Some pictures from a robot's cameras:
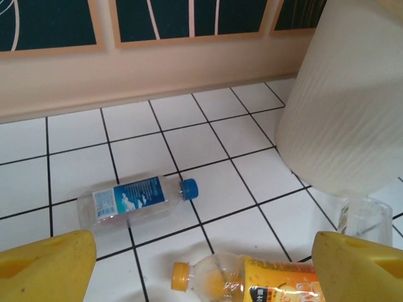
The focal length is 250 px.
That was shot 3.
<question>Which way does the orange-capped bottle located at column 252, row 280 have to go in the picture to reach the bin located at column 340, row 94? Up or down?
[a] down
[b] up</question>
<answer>[b] up</answer>
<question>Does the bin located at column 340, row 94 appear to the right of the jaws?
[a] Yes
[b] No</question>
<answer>[a] Yes</answer>
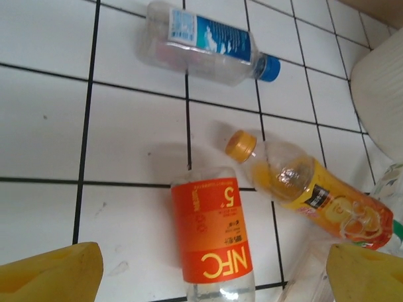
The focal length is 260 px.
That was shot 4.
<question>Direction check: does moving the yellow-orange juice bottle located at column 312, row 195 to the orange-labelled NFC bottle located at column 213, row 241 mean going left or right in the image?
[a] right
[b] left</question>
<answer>[b] left</answer>
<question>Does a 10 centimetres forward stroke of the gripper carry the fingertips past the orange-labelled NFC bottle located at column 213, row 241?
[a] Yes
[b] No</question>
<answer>[a] Yes</answer>
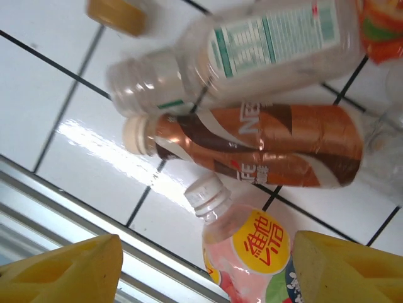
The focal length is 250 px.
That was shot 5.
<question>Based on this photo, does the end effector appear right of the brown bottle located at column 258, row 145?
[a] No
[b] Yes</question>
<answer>[a] No</answer>
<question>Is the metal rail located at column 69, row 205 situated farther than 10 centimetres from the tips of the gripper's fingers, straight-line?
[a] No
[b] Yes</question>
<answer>[b] Yes</answer>
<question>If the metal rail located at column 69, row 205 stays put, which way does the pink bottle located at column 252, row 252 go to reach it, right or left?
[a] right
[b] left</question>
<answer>[b] left</answer>
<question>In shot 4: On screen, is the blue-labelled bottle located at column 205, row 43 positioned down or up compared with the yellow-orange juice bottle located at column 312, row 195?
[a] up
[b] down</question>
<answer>[a] up</answer>
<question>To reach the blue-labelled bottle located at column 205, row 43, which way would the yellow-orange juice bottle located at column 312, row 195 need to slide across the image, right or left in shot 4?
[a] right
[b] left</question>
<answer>[b] left</answer>
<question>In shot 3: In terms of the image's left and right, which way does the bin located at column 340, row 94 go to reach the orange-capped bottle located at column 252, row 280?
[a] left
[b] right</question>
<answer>[a] left</answer>
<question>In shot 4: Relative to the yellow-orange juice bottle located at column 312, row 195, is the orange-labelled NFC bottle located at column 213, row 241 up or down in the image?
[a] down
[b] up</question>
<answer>[a] down</answer>
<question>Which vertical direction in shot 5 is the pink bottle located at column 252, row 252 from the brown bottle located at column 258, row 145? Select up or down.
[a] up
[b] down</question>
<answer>[b] down</answer>
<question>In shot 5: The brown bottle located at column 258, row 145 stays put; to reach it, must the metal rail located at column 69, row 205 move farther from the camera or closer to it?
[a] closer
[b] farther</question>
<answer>[a] closer</answer>
